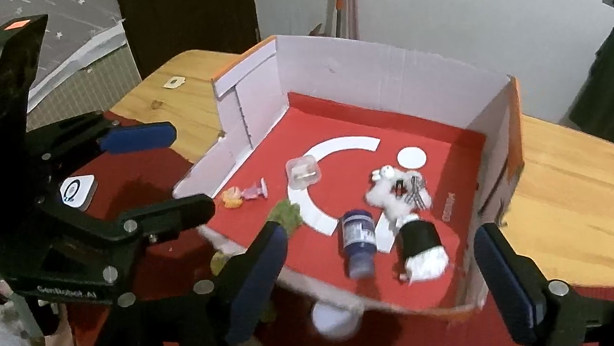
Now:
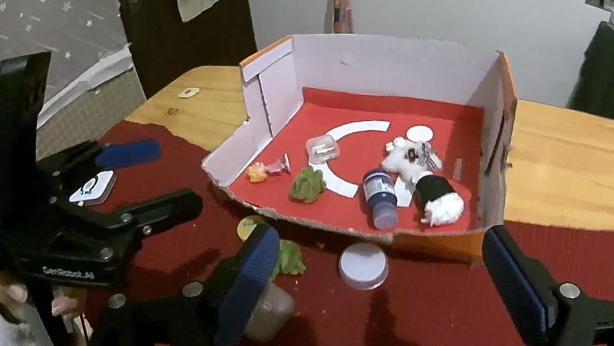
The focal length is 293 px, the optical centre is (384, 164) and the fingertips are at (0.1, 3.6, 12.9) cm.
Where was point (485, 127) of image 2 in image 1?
[484, 154]
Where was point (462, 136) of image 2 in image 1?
[458, 164]
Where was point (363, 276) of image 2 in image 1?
[334, 330]
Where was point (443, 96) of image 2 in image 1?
[442, 116]
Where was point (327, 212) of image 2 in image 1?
[301, 253]
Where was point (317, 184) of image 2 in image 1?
[292, 220]
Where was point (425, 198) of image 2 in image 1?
[407, 251]
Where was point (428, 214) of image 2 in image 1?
[408, 272]
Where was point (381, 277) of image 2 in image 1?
[353, 333]
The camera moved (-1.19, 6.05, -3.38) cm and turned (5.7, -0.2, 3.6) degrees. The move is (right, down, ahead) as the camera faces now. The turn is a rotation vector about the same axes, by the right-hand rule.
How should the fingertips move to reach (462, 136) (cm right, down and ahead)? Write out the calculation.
Same point in image 1: (458, 164)
Lens distortion: small
Corrected for the turn = (458, 164) rotated by (-5.7, 0.2, -3.6) degrees = (460, 189)
Parallax in y = 189 - 136 = 53 px
Pixels from centre = 189 - 164 = 25 px
Depth = (focal length · move down - pixels from centre · move ahead) / parallax = (293 · 6.05 - 25 · (-3.38)) / 53 = (1772.65 - (-84.5)) / 53 = 1857.15 / 53 = 35.0 cm
Right of the camera ≈ 9.5 cm
Down from the camera ≈ -3.3 cm
Offset = (right, down, depth) - fingertips = (9.5, -3.3, 35.0) - (0.1, 3.6, 12.9) = (9.4, -6.9, 22.1) cm
Between the fingers? no
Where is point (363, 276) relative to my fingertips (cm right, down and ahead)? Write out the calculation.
Same point in image 1: (334, 330)
Lens distortion: too large to triangulate
Depth ≈ 21.4 cm
Right of the camera ≈ -1.6 cm
Down from the camera ≈ 8.6 cm
Offset = (right, down, depth) - fingertips = (-1.6, 8.6, 21.4) - (0.1, 3.6, 12.9) = (-1.7, 5.0, 8.5) cm
Between the fingers? no
